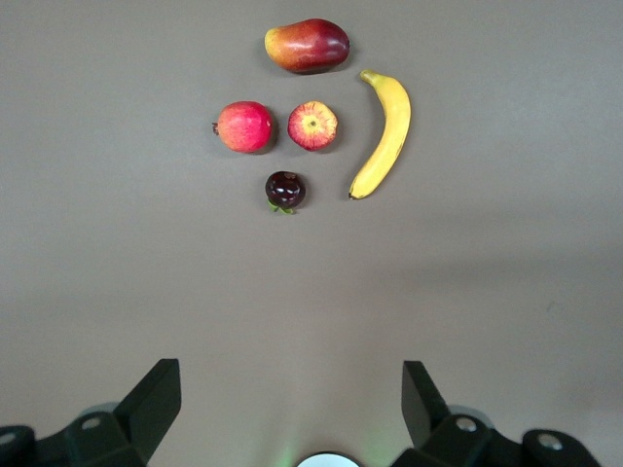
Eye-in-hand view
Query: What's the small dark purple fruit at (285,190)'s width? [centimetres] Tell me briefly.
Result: The physical width of the small dark purple fruit at (285,190) comes out to 6.0 cm.
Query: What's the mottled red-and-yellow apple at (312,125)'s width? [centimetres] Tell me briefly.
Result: The physical width of the mottled red-and-yellow apple at (312,125) comes out to 6.8 cm.
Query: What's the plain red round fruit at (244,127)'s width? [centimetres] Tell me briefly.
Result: The physical width of the plain red round fruit at (244,127) comes out to 8.4 cm.
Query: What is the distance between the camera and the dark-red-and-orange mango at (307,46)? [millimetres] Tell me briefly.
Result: Seen from the camera, the dark-red-and-orange mango at (307,46) lies at a depth of 520 mm.
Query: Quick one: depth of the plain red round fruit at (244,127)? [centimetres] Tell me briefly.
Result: The range from the camera to the plain red round fruit at (244,127) is 53.0 cm.
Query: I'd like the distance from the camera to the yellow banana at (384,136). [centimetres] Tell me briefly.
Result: Along the camera's viewing axis, the yellow banana at (384,136) is 55.5 cm out.
